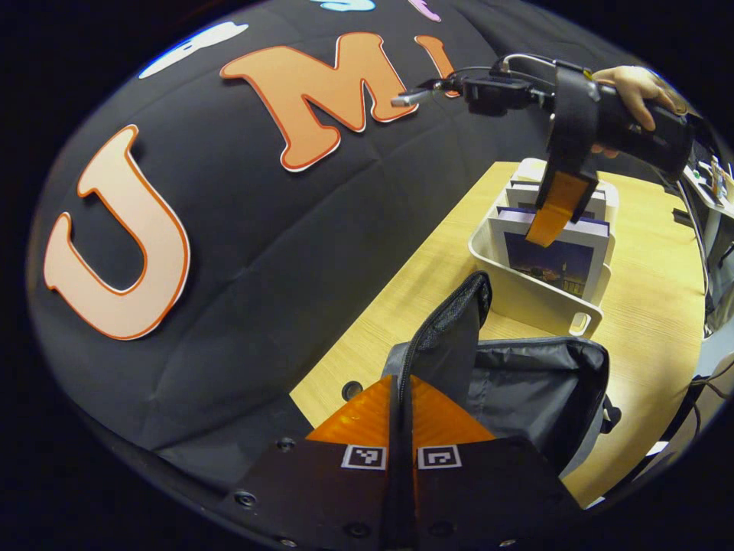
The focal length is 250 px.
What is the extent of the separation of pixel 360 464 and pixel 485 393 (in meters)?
0.36

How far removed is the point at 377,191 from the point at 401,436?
0.49m

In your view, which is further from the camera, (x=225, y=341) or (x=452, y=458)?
(x=225, y=341)

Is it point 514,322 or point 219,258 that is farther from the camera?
point 514,322

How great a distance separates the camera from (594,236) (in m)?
0.18

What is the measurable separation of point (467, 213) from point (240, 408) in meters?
0.89

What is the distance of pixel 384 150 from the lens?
45.2 centimetres

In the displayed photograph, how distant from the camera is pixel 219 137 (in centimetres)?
24.6

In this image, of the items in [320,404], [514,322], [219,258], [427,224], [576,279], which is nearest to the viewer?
[576,279]

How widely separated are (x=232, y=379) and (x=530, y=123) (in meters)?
1.29

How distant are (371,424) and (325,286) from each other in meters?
0.43

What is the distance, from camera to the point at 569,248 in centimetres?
22.9

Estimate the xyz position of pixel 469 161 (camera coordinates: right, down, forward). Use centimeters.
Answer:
(33.7, -44.4, 69.4)

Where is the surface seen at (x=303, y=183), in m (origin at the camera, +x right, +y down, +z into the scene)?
(-0.108, -0.172, 0.370)

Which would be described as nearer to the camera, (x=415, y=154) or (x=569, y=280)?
(x=569, y=280)

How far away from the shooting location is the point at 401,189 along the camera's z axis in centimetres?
53.7

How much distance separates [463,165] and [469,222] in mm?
230

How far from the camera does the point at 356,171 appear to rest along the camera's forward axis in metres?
0.43

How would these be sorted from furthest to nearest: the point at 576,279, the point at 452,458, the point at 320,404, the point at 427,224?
the point at 427,224 > the point at 320,404 > the point at 576,279 > the point at 452,458

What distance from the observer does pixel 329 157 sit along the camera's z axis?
37.8cm

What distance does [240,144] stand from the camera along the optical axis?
0.27 meters

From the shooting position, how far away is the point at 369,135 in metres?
0.41

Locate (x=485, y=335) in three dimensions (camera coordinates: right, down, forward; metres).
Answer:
(0.233, 0.137, 0.432)
